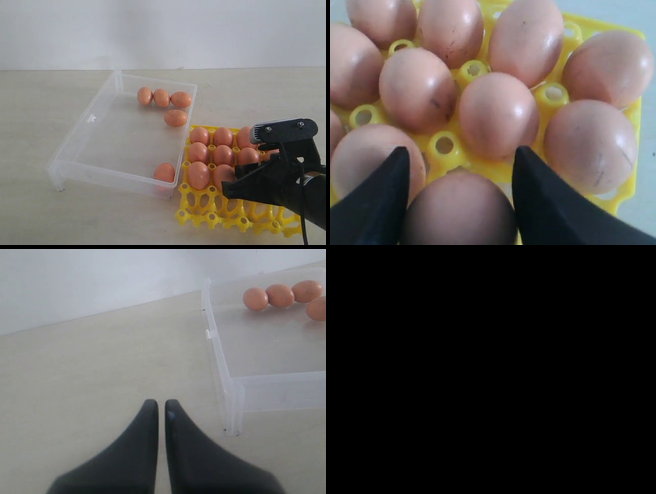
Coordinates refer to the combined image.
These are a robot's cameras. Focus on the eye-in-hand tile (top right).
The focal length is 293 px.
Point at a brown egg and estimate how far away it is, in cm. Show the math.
Pixel: (458, 215)
Opposite edges: (409, 208), (512, 208)
Span in pixels = 512 - 409 = 103 px
Actual span ≈ 3.6 cm
Depth = focal length * actual span / span in pixels = 293 * 3.6 / 103 = 10.2 cm
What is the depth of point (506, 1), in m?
0.227
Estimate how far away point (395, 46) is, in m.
0.205
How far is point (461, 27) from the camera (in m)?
0.189
